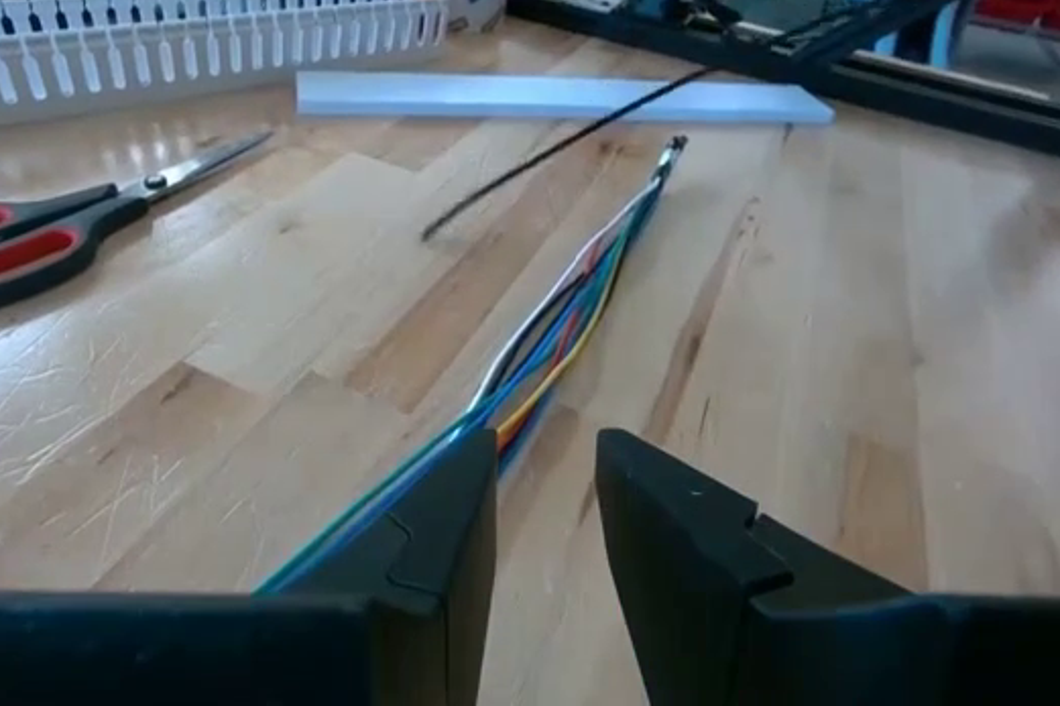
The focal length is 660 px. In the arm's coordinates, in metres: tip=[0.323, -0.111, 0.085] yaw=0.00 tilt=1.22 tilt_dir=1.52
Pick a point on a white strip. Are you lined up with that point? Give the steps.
White strip: pixel (336, 94)
Spot straight below the gripper: (470, 694)
Error right in the image ≈ -0.095 m
Error up in the image ≈ 0.358 m
Image right, in the arm's axes = (cos(yaw), sin(yaw)) = (cos(0.00), sin(0.00)) = (1.000, 0.000)
Image up, in the arm's axes = (-sin(yaw), cos(yaw)) = (0.000, 1.000)
Move = error right × image right + error up × image up = -0.095 × (1.000, 0.000) + 0.358 × (0.000, 1.000) = (-0.095, 0.358) m
Target = tip + move = (0.323, -0.111) + (-0.095, 0.358) = (0.228, 0.247) m
Length of the move = √((-0.095)² + 0.358²) = 0.370 m
Lined up (within 0.02 m)? 0.370 ≥ 0.02, so no
